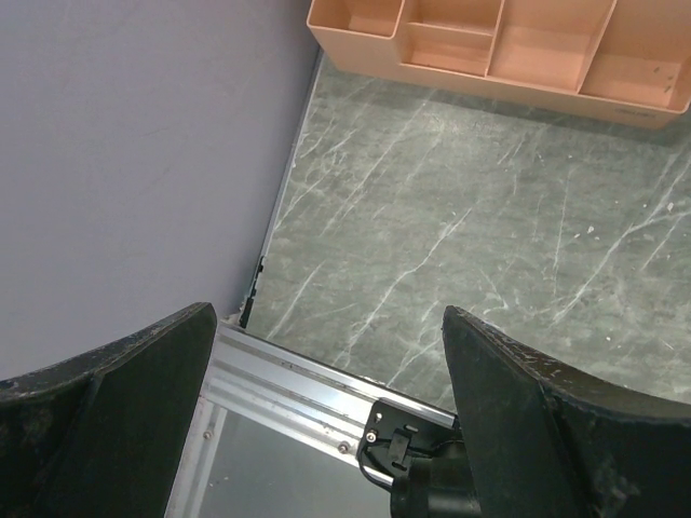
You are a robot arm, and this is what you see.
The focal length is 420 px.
Between the metal rail @ (313,389) and the spot at pixel (117,147), the nearer to the camera turns out to be the spot at pixel (117,147).
Comparing how far the spot at pixel (64,42) and the spot at pixel (605,148) are from the camera, the farther is the spot at pixel (605,148).
The estimated distance from the metal rail @ (313,389) to the spot at pixel (613,21) is 439 millimeters.
The camera sees the spot at pixel (613,21) at a depth of 343 millimeters.
From where the picture was taken, the spot at pixel (275,357) is about 475 millimeters away.
From the camera's viewpoint, the farther of the spot at pixel (556,309) and the spot at pixel (216,309) is the spot at pixel (216,309).
